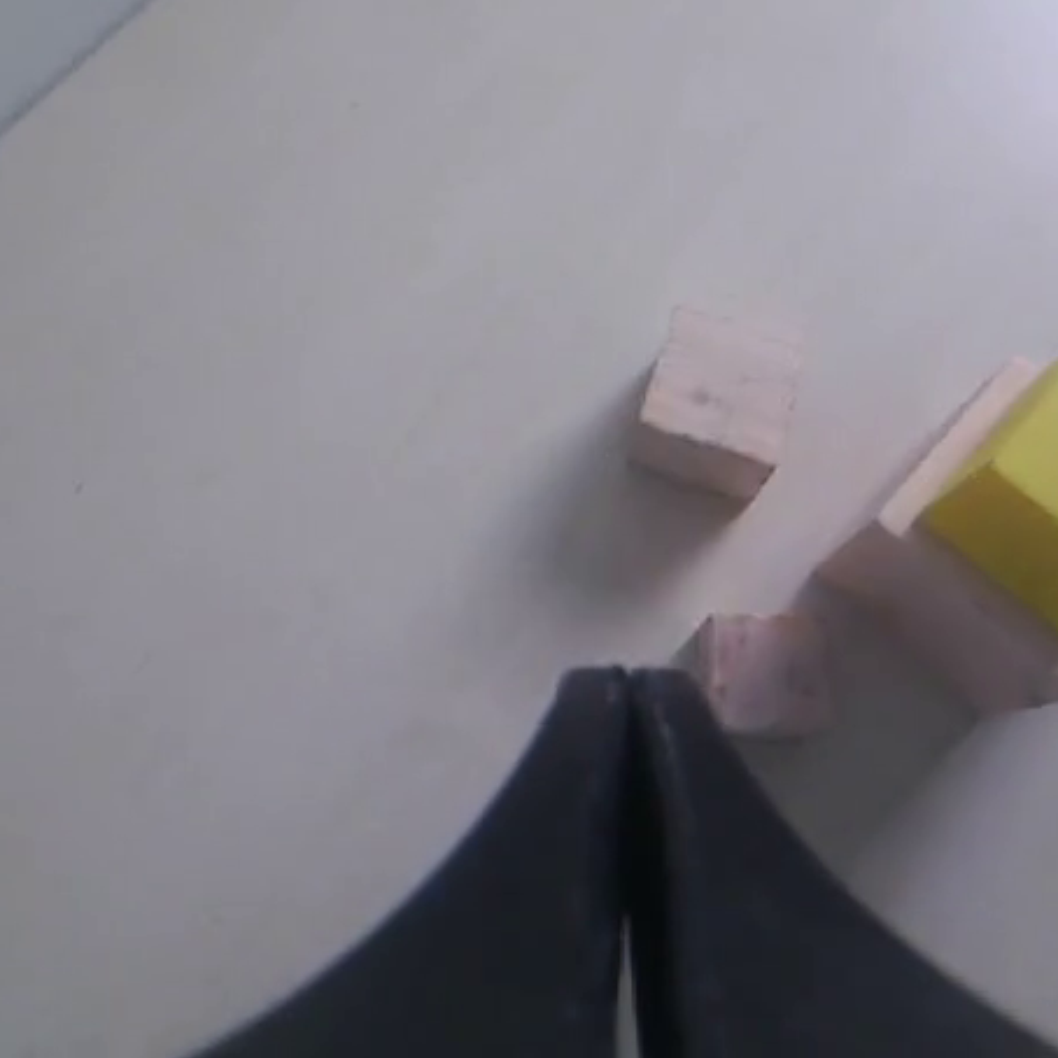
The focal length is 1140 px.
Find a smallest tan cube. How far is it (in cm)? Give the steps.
Location: (721, 395)
Edges: (696, 483), (743, 327)
Span in pixels = √((743 − 696)² + (483 − 327)²) = 163 px
Physical span ≈ 6.0 cm
Depth = focal length × physical span ÷ span in pixels = 1140 × 6.0 ÷ 163 = 42.0 cm
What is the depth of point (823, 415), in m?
0.444
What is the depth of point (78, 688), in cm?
39.1
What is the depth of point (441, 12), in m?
0.481
